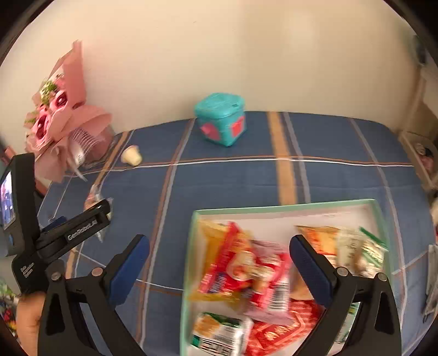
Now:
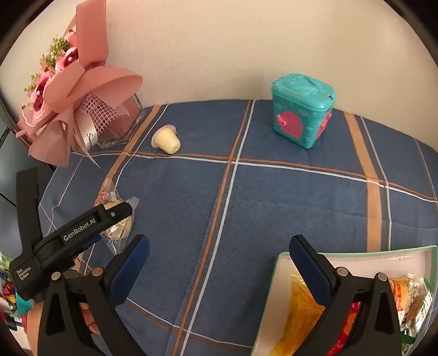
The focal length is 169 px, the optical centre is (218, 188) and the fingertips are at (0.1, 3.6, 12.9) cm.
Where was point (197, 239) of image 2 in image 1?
[151, 216]
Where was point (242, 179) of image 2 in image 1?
[179, 174]
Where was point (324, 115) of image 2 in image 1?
[232, 119]
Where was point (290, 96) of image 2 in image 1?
[204, 112]
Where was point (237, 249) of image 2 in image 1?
[176, 218]
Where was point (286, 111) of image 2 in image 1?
[205, 122]
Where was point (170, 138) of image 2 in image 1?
[134, 154]
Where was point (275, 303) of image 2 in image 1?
[195, 246]
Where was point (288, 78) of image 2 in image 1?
[207, 98]
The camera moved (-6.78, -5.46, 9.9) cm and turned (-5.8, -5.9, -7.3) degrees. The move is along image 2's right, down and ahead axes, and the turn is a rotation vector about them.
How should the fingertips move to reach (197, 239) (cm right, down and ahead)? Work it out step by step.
Match in image 1: (151, 216)
Lens distortion: small
With the camera's turn undone = (151, 216) rotated by (5.8, 5.9, 7.3) degrees = (169, 191)
Parallax in y = 191 - 239 = -48 px
Pixels from centre = 191 - 188 = 3 px
Depth = (focal length * move down - pixels from centre * move ahead) / parallax = (169 * (-5.46) - 3 * 9.9) / (-48) = (-922.74 - 29.7) / (-48) = -952.44 / (-48) = 19.8 cm
Right of the camera ~ -2.6 cm
Down from the camera ~ 6.3 cm
Offset = (right, down, depth) - fingertips = (-2.6, 6.3, 19.8) - (0.1, 3.6, 12.9) = (-2.7, 2.7, 6.9) cm
Between the fingers? no
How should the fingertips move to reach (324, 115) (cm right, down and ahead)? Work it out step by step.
Match in image 1: (232, 119)
Lens distortion: too large to triangulate
Depth ~ 17.1 cm
Right of the camera ~ 13.7 cm
Down from the camera ~ -9.4 cm
Offset = (right, down, depth) - fingertips = (13.7, -9.4, 17.1) - (0.1, 3.6, 12.9) = (13.6, -13.0, 4.2) cm
Between the fingers? no
